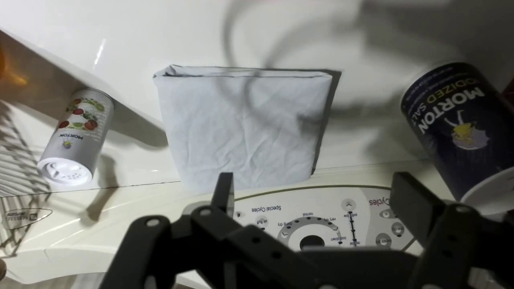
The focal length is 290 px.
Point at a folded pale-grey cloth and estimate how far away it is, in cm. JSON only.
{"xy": [245, 128], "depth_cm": 31.6}
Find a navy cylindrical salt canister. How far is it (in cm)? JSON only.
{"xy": [458, 133], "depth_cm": 26.9}
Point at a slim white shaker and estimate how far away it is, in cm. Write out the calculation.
Position in the image: (81, 130)
Opposite edges: (58, 185), (104, 92)
Size in the image = sqrt((104 - 58)^2 + (185 - 92)^2) = 104 px
Actual size: about 9.8 cm
Distance = focal length * actual size / size in the image = 290 * 9.8 / 104 = 27.3 cm
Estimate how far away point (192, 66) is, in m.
0.284
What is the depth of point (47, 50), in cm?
25.7
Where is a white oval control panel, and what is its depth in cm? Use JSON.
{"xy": [317, 210], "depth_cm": 41.4}
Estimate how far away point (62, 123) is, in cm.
25.9
